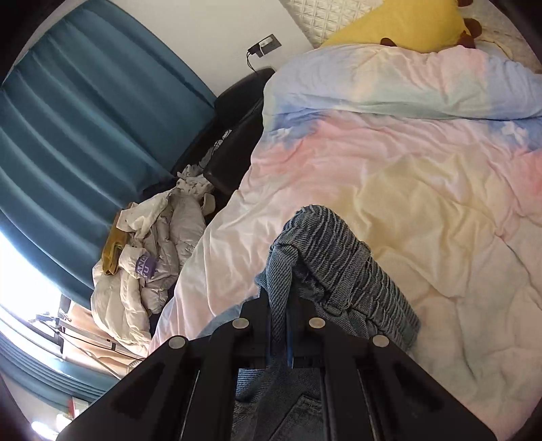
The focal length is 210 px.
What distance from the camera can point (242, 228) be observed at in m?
0.402

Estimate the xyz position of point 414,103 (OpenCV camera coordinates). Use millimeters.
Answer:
(266, -238, 277)

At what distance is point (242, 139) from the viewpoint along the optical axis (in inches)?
29.86

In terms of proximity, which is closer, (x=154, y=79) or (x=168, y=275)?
(x=168, y=275)

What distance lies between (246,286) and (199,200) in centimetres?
68.8

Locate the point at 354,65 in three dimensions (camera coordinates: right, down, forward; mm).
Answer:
(179, -370, 340)

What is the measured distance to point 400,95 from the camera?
0.944 ft

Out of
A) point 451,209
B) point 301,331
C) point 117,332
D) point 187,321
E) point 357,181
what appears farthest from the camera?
point 117,332

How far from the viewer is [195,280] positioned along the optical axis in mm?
402

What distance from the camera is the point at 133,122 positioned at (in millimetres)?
962

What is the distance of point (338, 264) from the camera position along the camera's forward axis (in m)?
0.119

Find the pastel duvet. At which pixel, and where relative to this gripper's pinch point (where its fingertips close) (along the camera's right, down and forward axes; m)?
(407, 163), offset (0.204, -0.137, 0.137)

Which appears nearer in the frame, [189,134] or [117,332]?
[117,332]

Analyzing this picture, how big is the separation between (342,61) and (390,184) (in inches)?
13.77

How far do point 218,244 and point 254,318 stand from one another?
1.135 feet

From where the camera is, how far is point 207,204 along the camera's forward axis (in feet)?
2.969

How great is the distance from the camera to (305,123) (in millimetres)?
489

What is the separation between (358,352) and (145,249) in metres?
0.900

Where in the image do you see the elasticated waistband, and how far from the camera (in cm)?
(342, 257), 12.1 cm
